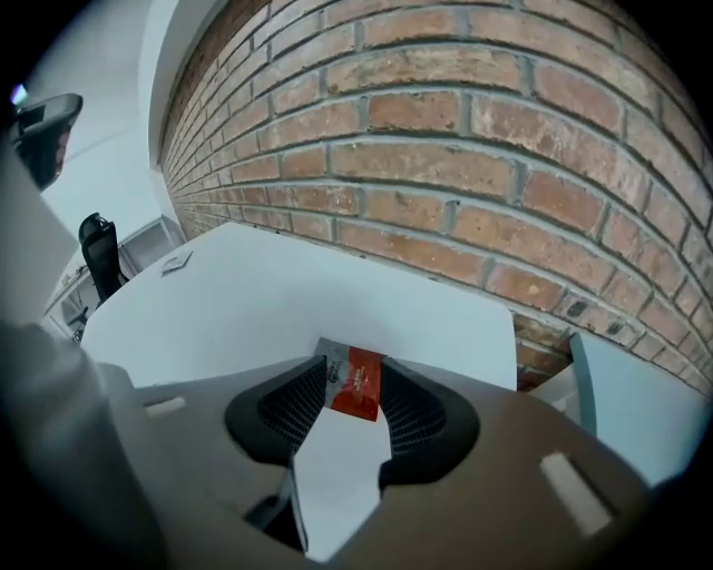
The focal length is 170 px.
what depth is the spot at pixel (x=220, y=374) at
Answer in cm. Just the number.
13.3
I want the one farther from the camera, the spot at pixel (x=284, y=160) or the spot at pixel (x=445, y=216).
spot at pixel (x=284, y=160)
I need the actual distance from the spot at pixel (x=320, y=327) to the spot at pixel (x=482, y=304), not the on-screen one. Answer in cm. Just the number.
21.5
For the spot at pixel (x=273, y=374) and the spot at pixel (x=482, y=304), whose distance to the camera is larger?
spot at pixel (x=482, y=304)
What distance separates the spot at pixel (x=325, y=433) from the camera in cm? Just the number.
10.6
